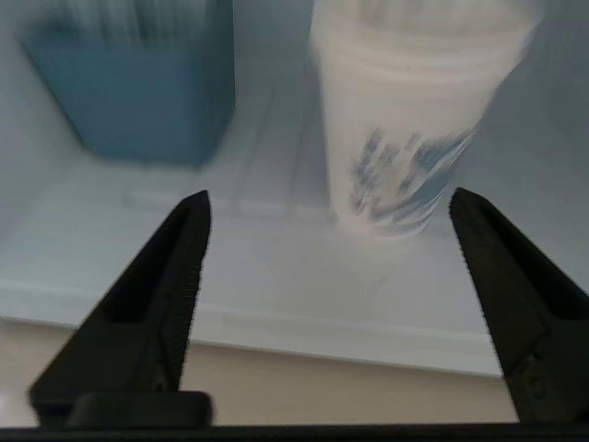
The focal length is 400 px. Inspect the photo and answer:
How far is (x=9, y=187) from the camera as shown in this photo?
0.206 metres

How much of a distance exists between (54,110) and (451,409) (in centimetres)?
26.9

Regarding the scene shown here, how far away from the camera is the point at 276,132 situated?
268 mm

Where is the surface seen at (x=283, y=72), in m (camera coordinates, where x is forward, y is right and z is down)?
(0.311, -0.010, -0.116)

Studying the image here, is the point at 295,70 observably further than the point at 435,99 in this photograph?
Yes

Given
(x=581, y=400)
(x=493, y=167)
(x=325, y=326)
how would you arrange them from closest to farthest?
(x=581, y=400)
(x=325, y=326)
(x=493, y=167)

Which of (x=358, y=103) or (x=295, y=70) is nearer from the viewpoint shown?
(x=358, y=103)

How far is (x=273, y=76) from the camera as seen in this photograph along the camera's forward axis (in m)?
0.309

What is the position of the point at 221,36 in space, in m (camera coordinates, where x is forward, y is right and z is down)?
(0.229, -0.043, -0.106)

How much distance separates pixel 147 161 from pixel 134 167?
0.42 inches

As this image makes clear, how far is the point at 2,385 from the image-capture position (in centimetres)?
21.7

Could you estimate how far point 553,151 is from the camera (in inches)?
9.71

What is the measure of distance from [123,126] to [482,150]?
221 millimetres

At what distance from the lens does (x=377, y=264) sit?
0.201 metres

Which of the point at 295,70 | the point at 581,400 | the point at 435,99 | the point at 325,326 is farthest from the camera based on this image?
the point at 295,70

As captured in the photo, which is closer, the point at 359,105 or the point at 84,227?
the point at 359,105

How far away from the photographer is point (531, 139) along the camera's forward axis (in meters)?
0.260

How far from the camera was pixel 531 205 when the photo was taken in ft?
0.729

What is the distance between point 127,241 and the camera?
21.4cm

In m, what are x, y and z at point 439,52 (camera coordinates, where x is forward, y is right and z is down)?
(0.131, 0.048, -0.056)

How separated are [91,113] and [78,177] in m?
0.044

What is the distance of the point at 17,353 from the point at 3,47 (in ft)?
0.542

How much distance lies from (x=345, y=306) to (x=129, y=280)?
12.3 cm
